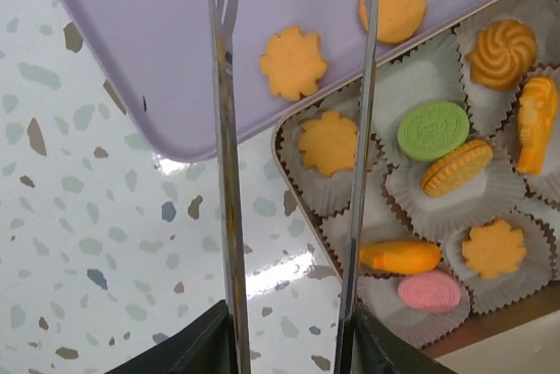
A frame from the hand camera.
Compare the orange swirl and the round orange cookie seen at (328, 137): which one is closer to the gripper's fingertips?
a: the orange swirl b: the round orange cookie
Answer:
b: the round orange cookie
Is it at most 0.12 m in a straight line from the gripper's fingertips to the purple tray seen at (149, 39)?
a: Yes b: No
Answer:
b: No
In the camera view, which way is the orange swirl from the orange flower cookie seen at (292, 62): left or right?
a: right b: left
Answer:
a: right
